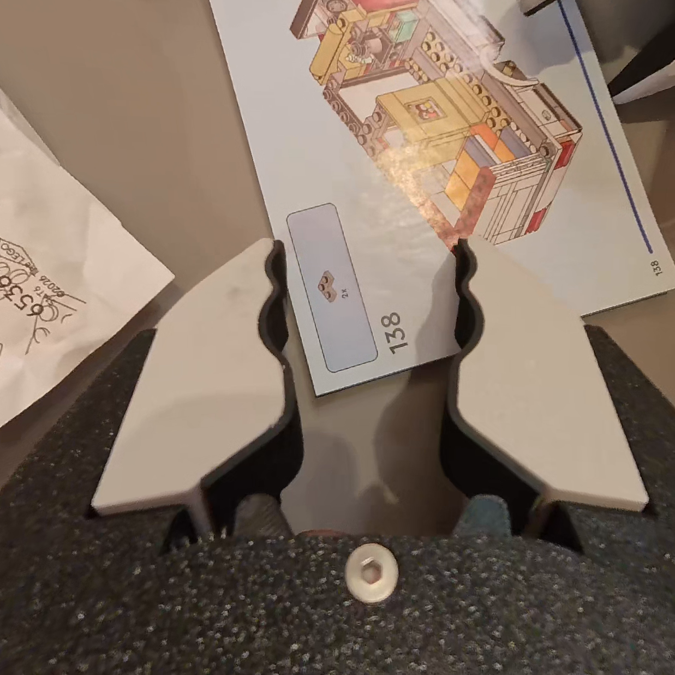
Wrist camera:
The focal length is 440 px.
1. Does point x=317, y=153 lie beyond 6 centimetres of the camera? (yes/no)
Yes
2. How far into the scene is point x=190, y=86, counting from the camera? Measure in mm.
~147 millimetres
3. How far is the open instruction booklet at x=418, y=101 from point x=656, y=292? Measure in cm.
~10.5 centimetres
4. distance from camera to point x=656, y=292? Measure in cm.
~14.0 centimetres
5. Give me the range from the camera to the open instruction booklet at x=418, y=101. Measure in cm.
~14.1 centimetres
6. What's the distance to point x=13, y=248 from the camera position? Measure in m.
~0.124 metres
